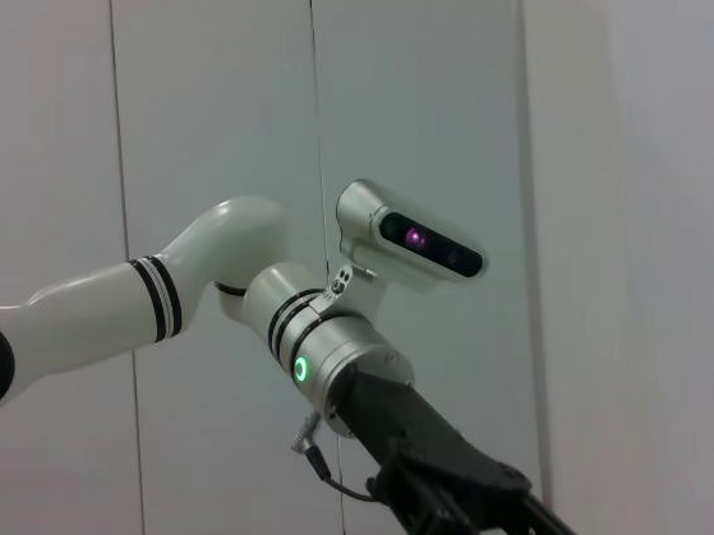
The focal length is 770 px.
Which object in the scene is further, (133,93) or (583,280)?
(133,93)

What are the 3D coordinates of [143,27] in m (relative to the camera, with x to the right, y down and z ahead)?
(-0.376, -0.424, 1.387)

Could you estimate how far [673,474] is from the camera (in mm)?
896

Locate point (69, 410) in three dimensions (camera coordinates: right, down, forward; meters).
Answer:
(-0.537, 0.268, 1.456)

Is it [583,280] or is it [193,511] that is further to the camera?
[193,511]

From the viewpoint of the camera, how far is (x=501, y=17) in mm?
1374

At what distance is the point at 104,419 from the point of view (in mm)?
1453

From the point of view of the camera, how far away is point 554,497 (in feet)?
4.47

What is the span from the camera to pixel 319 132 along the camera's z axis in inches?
54.72

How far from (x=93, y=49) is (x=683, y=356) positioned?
1.10 meters

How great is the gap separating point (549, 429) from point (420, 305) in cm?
31.6

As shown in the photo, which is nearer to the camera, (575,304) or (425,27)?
(575,304)

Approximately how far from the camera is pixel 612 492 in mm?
1092

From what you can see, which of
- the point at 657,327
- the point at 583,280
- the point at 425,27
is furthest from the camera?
the point at 425,27

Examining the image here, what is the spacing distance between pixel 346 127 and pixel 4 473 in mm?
911

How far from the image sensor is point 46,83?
1392 mm

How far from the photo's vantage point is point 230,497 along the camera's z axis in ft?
4.78

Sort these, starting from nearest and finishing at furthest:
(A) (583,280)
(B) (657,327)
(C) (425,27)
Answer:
(B) (657,327) → (A) (583,280) → (C) (425,27)

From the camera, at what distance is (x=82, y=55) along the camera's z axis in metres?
1.39

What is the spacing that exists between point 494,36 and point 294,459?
84.9 cm

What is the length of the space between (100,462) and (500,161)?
92.9 cm

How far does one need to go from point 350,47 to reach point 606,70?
509 millimetres

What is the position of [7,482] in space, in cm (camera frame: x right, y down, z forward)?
(-65.8, 40.4, 146.6)
